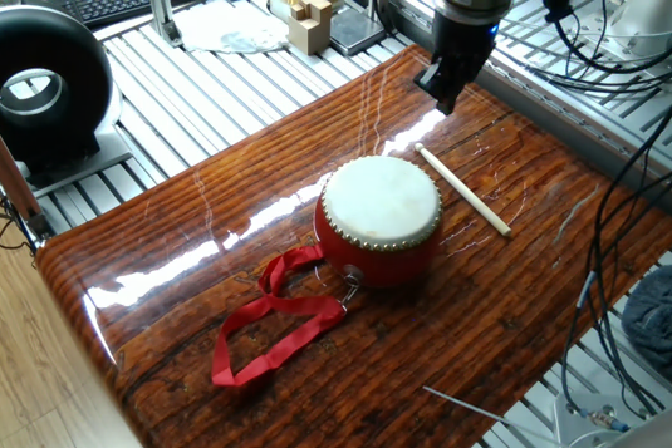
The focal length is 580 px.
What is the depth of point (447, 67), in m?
0.684
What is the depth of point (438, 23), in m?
0.648
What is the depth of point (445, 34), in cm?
64.9
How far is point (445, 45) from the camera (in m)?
0.659
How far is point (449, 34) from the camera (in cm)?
64.5
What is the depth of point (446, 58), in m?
0.671
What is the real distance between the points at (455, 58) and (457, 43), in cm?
3.6
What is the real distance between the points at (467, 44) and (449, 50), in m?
0.023
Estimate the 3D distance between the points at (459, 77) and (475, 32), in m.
0.082
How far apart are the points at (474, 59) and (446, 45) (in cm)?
5.8
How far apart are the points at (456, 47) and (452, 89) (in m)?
0.085
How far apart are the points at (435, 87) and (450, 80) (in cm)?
3.7
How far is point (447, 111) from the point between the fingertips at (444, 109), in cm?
1.6
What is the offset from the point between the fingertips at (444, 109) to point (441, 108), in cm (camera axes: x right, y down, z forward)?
-0.7, 0.2, -1.9
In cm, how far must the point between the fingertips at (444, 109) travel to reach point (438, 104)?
2.2
